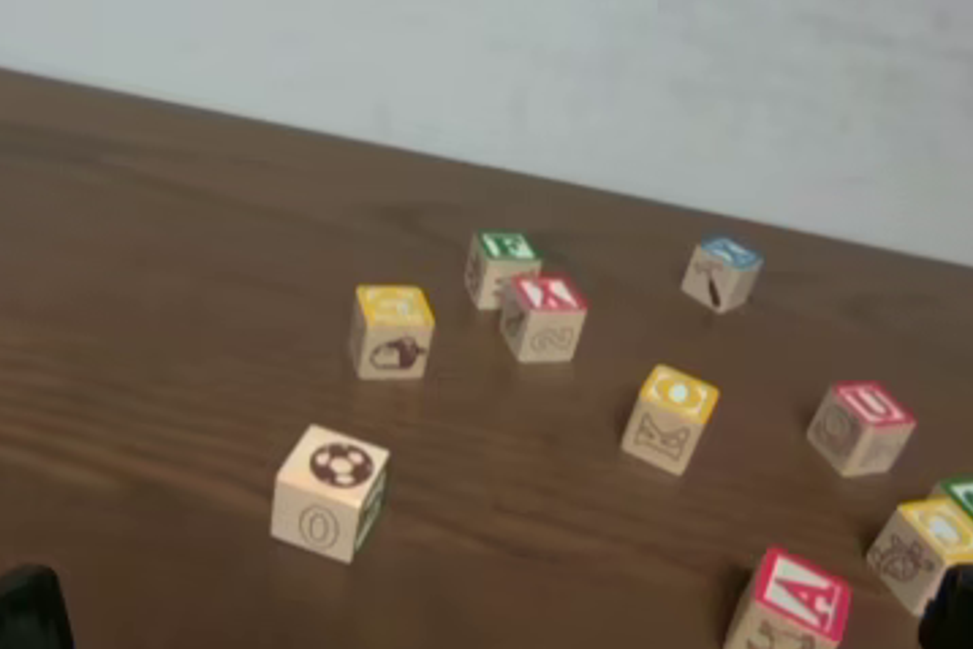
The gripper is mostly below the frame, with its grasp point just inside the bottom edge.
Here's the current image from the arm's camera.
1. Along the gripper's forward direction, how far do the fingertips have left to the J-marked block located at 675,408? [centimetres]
24.2 cm
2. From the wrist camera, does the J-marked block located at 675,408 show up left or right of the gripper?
Right
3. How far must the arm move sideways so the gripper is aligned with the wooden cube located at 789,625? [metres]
Right by 0.097 m
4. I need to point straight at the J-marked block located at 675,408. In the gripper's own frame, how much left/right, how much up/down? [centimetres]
Right by 7.8 cm; down by 12.9 cm
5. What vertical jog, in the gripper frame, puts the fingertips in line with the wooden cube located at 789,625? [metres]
Down by 0.146 m
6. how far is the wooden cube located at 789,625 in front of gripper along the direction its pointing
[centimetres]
13.9 cm
